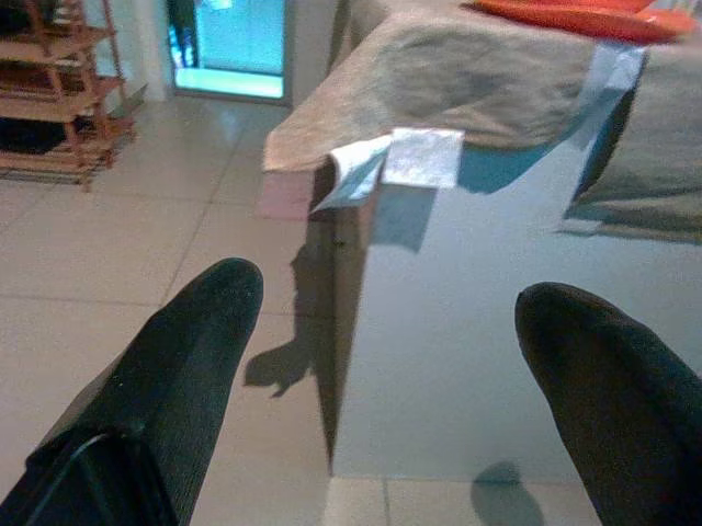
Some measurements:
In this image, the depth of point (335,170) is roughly 37.3 cm.
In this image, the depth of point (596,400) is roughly 7.5 cm.
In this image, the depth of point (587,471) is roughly 7.7 cm.
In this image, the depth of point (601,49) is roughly 37.4 cm.
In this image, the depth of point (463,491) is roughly 84.7 cm.
